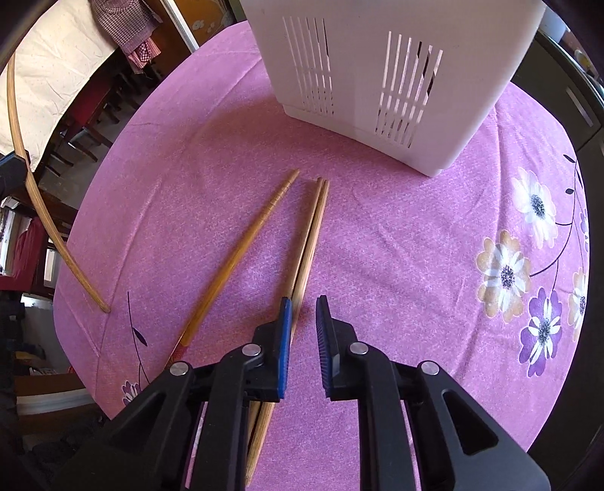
### I want to know how far the surface at (432, 106) is from the camera. Use a full sentence.
The image puts the surface at (432, 106) at a depth of 3.3 in.

### How far is the holder seen at (377, 76) from me, looking through this camera? Use a full sentence.
The distance from the camera to the holder seen at (377, 76) is 3.4 in.

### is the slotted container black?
no, it's white

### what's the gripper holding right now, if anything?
nothing clearly in its grip

### i need the depth for the round table seen at (415, 234)
Use a full sentence.
In this image, the depth of the round table seen at (415, 234) is roughly 5.2 in.

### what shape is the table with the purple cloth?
it looks round, with a curved edge.

### Distance of the surface at (151, 77) from the lens? Use a full sentence.
Relative to the camera, the surface at (151, 77) sits at a depth of 51.2 in.

